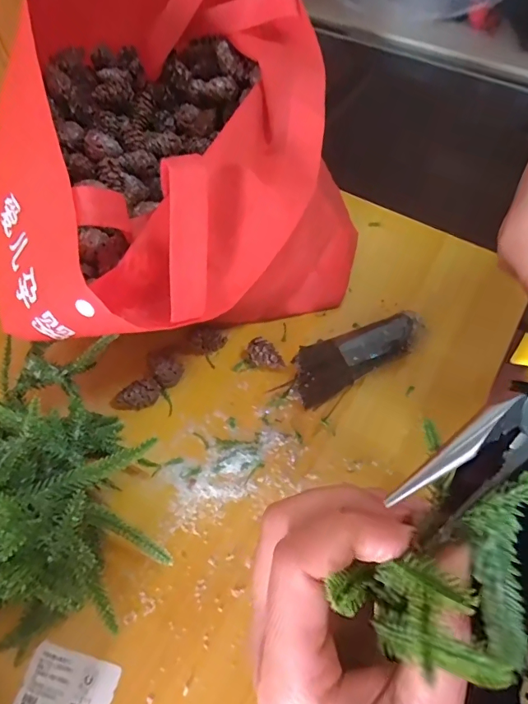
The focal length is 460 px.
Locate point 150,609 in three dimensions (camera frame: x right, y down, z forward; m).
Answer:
(-0.076, 0.172, 0.326)

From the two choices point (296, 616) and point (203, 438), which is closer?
point (296, 616)

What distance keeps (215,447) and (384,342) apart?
163 millimetres

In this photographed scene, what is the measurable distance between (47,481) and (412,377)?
0.938ft

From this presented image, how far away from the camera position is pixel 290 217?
327mm

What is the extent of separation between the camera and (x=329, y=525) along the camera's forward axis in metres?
0.145

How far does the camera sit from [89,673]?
1.022 feet

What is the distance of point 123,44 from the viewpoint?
1.500 feet

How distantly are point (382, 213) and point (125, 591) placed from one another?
416mm

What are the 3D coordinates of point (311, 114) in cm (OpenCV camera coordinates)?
(3.8, -19.0, 35.9)

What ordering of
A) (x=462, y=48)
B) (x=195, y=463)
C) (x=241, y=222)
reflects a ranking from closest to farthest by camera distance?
(x=241, y=222) → (x=195, y=463) → (x=462, y=48)

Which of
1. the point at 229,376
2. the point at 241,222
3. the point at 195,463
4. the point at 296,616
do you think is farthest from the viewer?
the point at 229,376

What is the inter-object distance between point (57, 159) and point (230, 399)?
0.219 metres

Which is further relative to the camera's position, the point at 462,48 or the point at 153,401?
the point at 462,48

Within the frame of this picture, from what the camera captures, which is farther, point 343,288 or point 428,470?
point 343,288

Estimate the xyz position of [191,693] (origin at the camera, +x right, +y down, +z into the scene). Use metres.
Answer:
(-0.045, 0.210, 0.301)

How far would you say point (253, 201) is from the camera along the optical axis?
1.042 ft

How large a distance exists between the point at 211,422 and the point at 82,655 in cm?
17.2

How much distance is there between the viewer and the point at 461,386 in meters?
0.393

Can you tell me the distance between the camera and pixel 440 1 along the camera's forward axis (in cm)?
55.6

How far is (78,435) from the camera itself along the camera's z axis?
0.314 metres

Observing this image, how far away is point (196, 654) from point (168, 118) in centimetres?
44.4

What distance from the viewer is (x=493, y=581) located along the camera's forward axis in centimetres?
18.3
